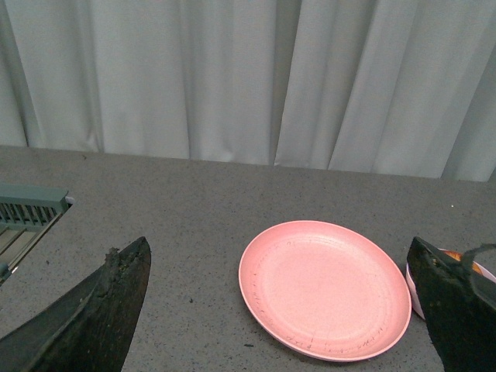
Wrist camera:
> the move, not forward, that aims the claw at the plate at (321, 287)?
0.092 m to the right and 0.261 m down
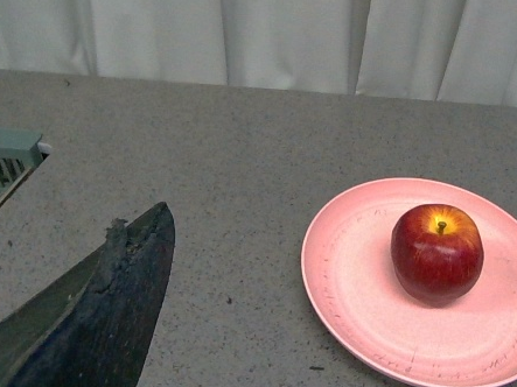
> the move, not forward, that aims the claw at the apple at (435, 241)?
0.082 m to the right and 0.195 m down
